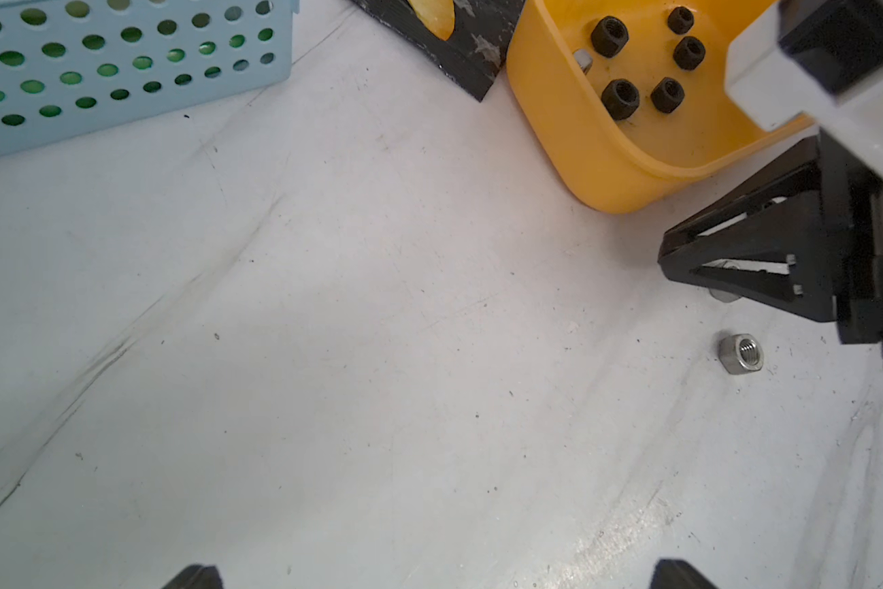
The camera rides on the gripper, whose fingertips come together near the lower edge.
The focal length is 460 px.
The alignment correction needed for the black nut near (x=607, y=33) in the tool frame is 14 centimeters right and 11 centimeters up.
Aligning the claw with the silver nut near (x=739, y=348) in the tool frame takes 21 centimeters right and 6 centimeters down.
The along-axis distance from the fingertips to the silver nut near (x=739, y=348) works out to 20 centimeters.
